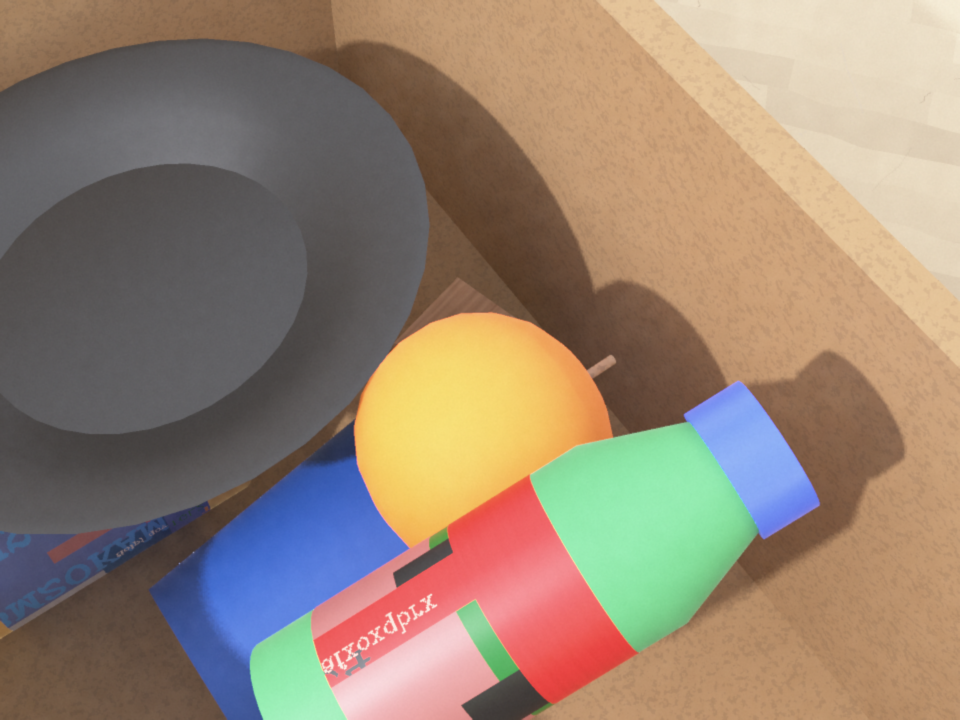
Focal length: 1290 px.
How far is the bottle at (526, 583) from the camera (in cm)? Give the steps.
Physical size ≈ 4.1 cm
Endpoints: (479, 506), (588, 683)
Apparent size = √((588 − 479)² + (683 − 506)²) = 208 px
Depth = focal length × physical size ÷ apparent size = 1290 × 4.1 ÷ 208 = 25.4 cm
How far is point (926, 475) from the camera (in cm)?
29.7
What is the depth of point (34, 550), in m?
0.368
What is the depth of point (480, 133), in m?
0.414
